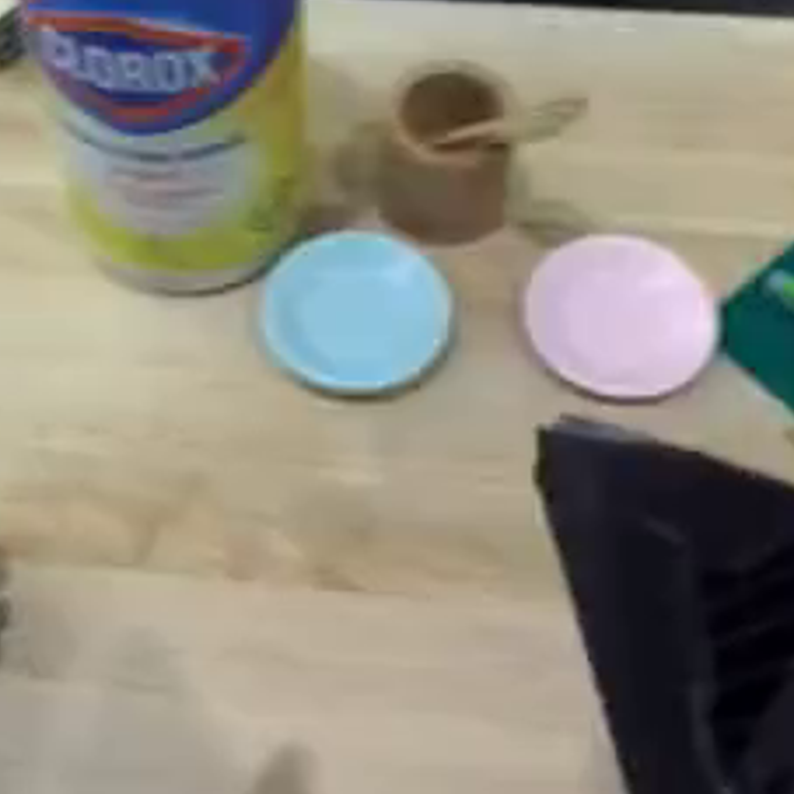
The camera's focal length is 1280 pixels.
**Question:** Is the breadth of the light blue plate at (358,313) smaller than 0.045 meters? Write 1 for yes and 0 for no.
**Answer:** 0

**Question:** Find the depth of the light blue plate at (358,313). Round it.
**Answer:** Roughly 0.54 meters.

